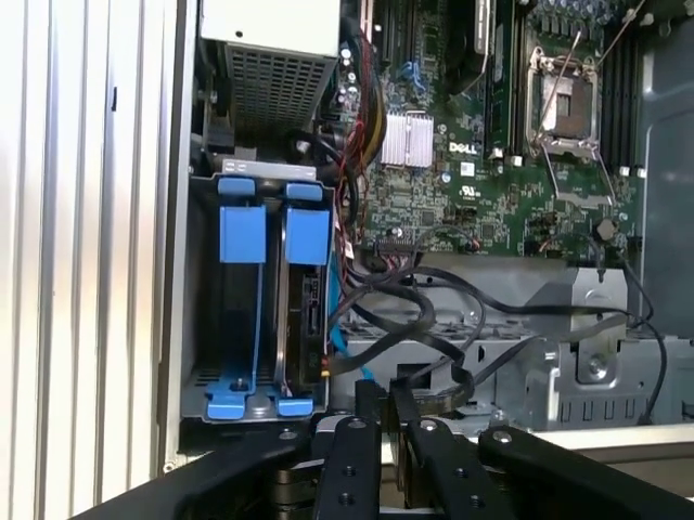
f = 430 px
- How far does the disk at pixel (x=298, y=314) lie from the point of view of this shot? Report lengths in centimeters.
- 20.9 centimeters
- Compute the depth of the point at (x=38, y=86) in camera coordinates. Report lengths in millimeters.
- 311 millimeters
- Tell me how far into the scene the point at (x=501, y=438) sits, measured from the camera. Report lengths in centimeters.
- 9.9 centimeters
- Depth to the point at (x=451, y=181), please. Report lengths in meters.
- 0.369 meters
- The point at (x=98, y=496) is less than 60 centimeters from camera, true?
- Yes
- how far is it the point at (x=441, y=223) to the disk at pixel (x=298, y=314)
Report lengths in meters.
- 0.199 meters
